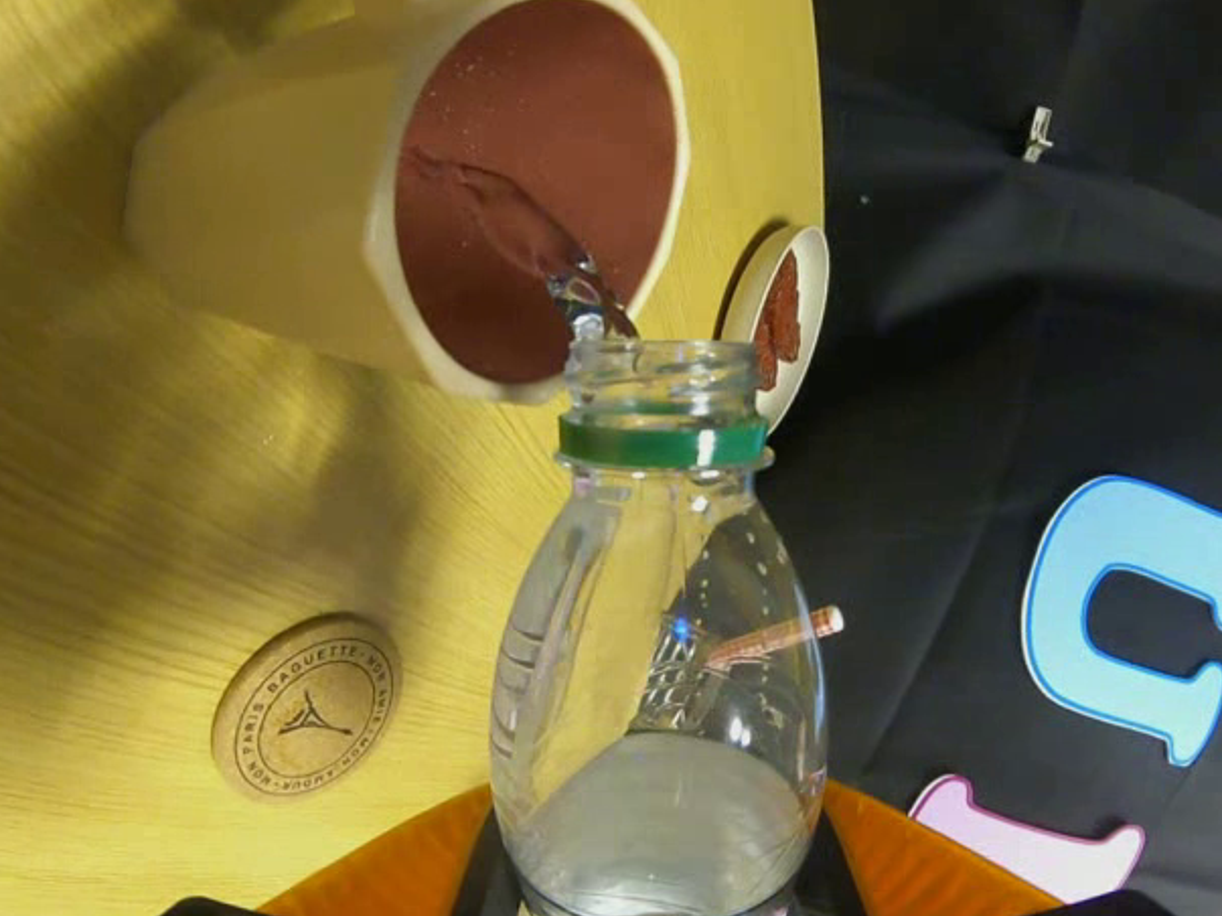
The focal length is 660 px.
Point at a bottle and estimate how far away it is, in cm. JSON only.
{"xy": [659, 694], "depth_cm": 9.5}
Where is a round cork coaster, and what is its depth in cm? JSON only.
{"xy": [317, 683], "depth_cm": 25.7}
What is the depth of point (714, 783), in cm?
9.5
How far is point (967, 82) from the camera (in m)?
0.65
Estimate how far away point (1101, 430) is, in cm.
60.5
